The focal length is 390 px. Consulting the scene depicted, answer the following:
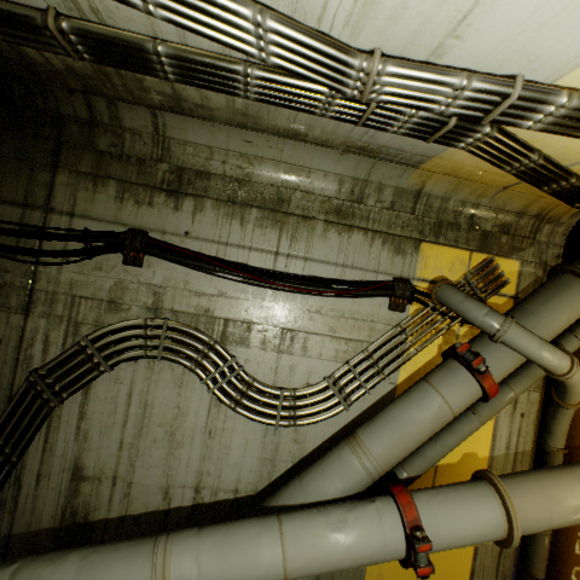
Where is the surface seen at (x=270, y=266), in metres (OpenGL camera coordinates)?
(-0.22, 0.27, -4.37)

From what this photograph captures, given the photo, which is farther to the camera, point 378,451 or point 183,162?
point 183,162

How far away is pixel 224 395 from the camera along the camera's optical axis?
4294 millimetres

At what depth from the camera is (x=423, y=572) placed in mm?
3185

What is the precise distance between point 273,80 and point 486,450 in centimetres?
474

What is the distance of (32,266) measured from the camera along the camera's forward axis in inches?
161

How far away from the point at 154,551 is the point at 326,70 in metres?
3.84

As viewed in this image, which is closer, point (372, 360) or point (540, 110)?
point (540, 110)

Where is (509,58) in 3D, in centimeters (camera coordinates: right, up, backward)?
(124, 131, -210)

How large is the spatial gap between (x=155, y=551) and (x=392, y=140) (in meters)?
4.06

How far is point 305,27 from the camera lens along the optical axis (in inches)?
80.8

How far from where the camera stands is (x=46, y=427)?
417 centimetres

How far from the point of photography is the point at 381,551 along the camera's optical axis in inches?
132

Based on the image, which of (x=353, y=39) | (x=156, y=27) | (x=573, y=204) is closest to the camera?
(x=353, y=39)

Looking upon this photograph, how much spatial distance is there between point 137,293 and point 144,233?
2.11 feet

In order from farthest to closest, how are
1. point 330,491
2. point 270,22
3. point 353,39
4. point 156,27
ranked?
point 330,491
point 156,27
point 353,39
point 270,22

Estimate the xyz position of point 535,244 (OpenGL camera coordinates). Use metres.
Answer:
(3.07, 0.57, -4.74)

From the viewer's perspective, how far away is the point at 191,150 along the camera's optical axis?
13.7ft

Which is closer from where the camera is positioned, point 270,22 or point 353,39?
point 270,22

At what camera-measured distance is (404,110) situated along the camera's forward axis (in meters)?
2.70

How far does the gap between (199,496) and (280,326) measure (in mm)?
2048

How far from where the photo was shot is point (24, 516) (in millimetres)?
4181

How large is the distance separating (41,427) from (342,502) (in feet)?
10.3
